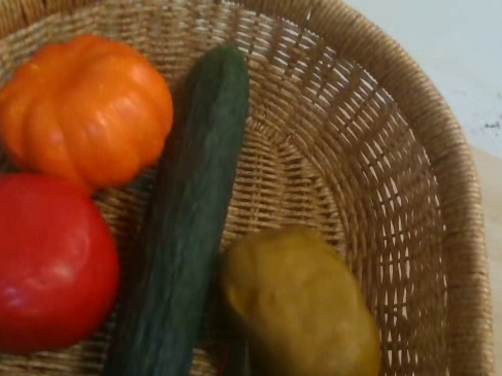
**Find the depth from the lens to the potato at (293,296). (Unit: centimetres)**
26.5 centimetres

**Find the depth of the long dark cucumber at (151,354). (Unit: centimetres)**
25.0 centimetres

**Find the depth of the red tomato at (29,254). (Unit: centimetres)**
24.4 centimetres

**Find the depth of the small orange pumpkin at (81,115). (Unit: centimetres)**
27.1 centimetres

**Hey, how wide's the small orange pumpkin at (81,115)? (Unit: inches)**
3.0 inches

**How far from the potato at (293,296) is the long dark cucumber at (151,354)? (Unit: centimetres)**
6.4 centimetres

